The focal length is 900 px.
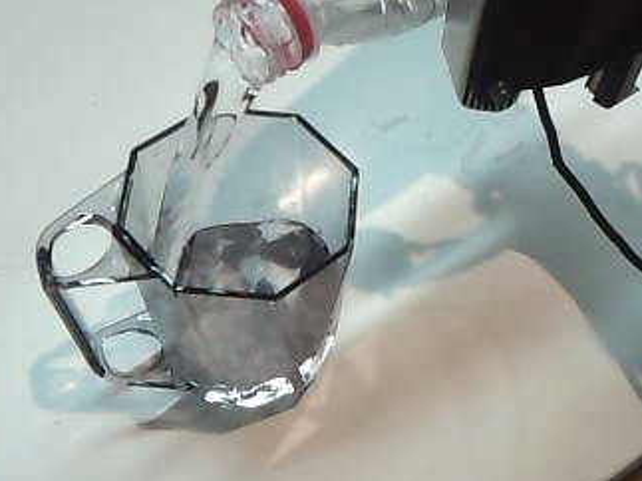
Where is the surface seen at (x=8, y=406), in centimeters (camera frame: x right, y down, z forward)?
(-12.6, 6.7, 36.5)

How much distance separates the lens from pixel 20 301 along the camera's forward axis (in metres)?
0.39

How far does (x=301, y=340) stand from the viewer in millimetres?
328

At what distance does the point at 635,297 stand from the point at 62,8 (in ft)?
1.08

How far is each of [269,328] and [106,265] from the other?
5.9 centimetres

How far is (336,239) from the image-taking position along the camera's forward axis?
1.029ft

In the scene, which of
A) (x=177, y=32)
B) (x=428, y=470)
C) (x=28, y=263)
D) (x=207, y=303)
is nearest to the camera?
(x=207, y=303)

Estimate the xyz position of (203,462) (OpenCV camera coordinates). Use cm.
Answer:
(-4.7, 8.8, 35.4)

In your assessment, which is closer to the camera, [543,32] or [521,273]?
[543,32]

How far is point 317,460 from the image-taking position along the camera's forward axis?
35.6cm

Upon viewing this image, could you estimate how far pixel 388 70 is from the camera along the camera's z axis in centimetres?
48.2

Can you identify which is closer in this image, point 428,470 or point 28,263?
point 428,470

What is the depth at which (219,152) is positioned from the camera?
32.7cm

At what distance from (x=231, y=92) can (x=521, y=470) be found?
0.19 m

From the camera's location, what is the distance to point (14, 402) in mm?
366

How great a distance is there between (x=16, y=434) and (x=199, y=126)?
146 mm

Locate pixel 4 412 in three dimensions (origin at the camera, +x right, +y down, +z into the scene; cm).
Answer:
(-12.7, 6.9, 36.3)

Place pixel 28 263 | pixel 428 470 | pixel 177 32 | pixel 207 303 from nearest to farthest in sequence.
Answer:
pixel 207 303
pixel 428 470
pixel 28 263
pixel 177 32

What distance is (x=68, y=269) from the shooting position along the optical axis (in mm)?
405

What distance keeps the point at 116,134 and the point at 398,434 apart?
0.20 metres

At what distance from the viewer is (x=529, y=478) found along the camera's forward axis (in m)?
0.35

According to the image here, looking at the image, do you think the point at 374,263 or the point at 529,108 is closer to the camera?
the point at 374,263

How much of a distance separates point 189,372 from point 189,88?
0.584 ft
